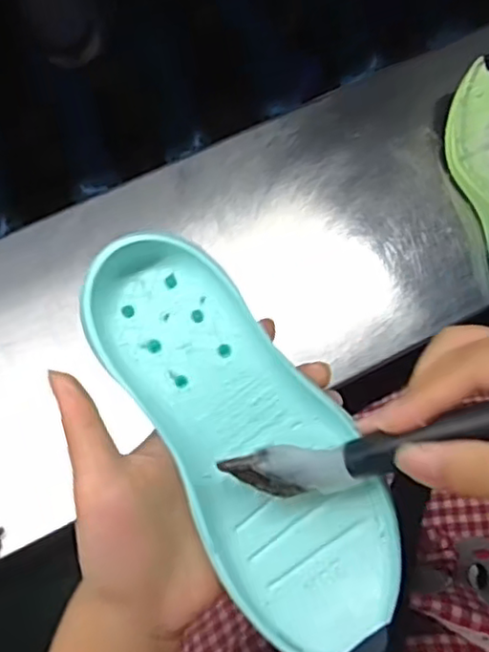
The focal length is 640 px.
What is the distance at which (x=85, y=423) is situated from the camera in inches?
10.86

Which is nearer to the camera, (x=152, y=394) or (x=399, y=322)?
(x=152, y=394)

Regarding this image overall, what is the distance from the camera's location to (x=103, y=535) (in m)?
0.272

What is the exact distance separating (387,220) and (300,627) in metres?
0.366

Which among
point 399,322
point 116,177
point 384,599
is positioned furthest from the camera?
point 116,177

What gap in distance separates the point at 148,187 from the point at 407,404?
1.269 ft

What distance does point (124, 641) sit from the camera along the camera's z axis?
0.285 meters

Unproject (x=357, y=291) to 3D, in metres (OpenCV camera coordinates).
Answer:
(0.097, -0.030, 0.538)

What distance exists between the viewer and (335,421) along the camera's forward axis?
0.281 meters

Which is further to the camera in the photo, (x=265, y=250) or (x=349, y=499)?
(x=265, y=250)

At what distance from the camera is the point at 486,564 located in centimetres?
43.9

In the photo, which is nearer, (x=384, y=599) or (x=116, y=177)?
(x=384, y=599)

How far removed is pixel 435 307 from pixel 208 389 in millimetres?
306

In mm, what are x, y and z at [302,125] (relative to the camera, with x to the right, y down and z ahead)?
(53, -182, 568)

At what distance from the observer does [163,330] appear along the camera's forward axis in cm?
29.4

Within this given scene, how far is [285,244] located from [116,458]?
0.309m

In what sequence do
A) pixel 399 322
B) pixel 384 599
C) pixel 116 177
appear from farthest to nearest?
1. pixel 116 177
2. pixel 399 322
3. pixel 384 599

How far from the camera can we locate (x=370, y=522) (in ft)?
0.918

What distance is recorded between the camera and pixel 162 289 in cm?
29.7

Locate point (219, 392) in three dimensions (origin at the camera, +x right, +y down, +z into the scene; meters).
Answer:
(-0.010, 0.029, 0.292)

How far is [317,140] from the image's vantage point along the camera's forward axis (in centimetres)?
56.7

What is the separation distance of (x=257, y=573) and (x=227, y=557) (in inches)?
0.61

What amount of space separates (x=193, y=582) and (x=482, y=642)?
19.1cm
